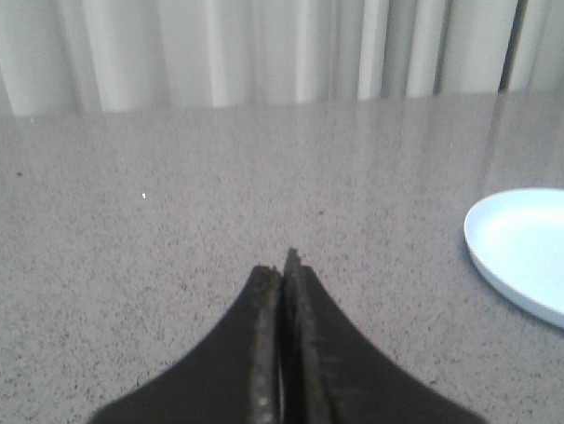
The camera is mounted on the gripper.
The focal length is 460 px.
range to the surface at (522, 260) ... 14.8 inches
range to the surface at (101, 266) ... 15.2 inches
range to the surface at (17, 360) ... 12.0 inches
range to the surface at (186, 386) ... 2.6 inches
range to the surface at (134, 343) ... 12.4 inches
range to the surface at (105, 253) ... 15.9 inches
